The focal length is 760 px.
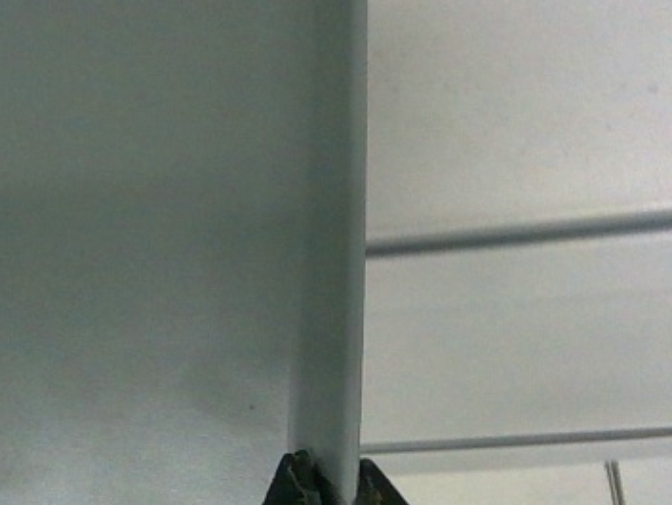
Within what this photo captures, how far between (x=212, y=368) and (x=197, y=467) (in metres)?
0.014

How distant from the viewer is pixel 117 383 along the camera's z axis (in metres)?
0.107

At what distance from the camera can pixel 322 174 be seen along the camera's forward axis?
11.8 centimetres

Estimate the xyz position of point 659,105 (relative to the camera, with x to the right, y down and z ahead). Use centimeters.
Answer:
(11.0, -5.0, 28.1)

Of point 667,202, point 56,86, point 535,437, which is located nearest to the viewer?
point 56,86

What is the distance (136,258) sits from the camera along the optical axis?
0.113 m

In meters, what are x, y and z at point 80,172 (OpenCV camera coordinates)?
(-0.039, -0.012, 0.116)

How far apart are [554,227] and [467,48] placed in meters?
0.083

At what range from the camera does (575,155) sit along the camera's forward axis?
275mm

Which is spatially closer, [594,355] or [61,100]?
[61,100]

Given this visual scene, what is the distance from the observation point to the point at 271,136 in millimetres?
119

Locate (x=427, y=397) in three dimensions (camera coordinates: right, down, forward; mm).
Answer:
(63, 102, 541)

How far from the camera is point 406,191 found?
0.274 meters

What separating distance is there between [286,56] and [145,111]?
2.4 centimetres

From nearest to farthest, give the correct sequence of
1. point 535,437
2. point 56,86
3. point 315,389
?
point 315,389 → point 56,86 → point 535,437

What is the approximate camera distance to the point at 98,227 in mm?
114

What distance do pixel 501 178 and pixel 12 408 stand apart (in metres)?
0.202

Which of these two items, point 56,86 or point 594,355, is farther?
point 594,355

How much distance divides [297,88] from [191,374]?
47 mm

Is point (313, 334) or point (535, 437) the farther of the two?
point (535, 437)

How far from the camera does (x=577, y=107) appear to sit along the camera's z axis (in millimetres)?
284

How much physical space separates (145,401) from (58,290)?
0.022 metres

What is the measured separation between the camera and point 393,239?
26.5 centimetres
